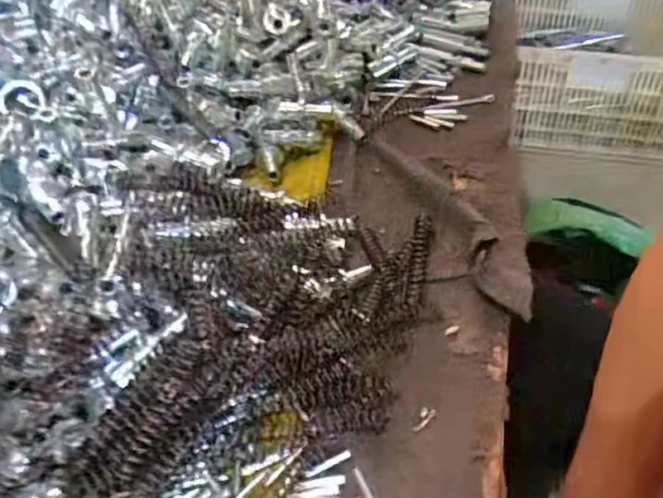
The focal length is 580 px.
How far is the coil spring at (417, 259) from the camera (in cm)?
40.2
